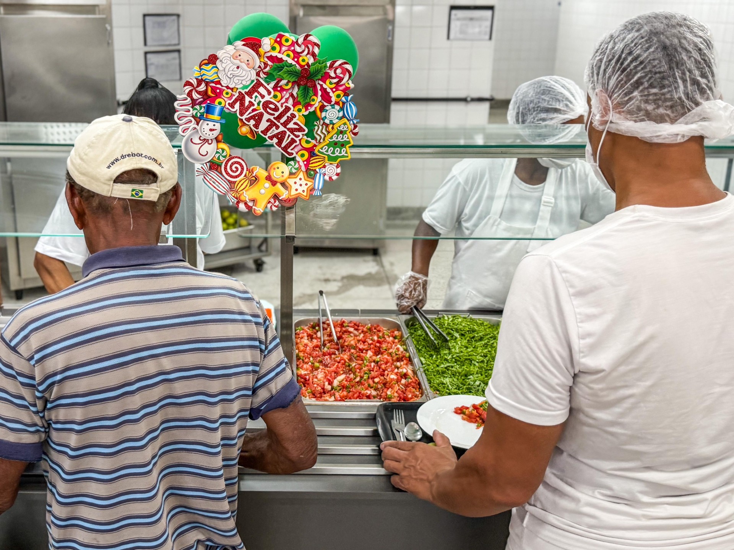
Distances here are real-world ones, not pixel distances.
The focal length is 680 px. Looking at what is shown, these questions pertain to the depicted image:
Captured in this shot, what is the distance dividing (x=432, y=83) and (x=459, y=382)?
191 inches

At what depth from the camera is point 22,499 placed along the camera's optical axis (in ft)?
5.25

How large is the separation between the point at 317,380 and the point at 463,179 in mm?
904

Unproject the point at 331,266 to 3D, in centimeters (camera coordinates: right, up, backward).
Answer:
(-33, 8, -632)

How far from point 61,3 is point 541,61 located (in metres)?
8.43

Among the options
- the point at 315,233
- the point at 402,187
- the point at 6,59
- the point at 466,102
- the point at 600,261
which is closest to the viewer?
the point at 600,261

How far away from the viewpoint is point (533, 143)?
6.39 feet

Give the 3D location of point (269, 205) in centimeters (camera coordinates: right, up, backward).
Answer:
(-24, 17, -167)

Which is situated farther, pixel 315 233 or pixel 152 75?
pixel 152 75

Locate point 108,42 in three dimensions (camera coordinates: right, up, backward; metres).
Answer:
(-2.00, 1.80, -5.30)

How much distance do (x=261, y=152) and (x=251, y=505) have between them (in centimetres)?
102

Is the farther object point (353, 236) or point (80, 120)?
point (80, 120)

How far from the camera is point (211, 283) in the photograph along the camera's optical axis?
1.27 metres

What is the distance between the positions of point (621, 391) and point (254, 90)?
101 centimetres

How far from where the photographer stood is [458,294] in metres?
2.73

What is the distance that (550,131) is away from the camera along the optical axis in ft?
7.20

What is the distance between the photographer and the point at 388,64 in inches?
235

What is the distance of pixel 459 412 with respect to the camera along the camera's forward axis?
1.85m

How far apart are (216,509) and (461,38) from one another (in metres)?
5.71

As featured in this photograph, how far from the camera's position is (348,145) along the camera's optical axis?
1668 mm

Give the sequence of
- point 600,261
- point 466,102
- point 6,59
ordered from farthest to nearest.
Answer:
point 466,102
point 6,59
point 600,261

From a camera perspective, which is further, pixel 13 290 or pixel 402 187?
pixel 13 290

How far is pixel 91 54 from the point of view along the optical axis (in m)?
5.29
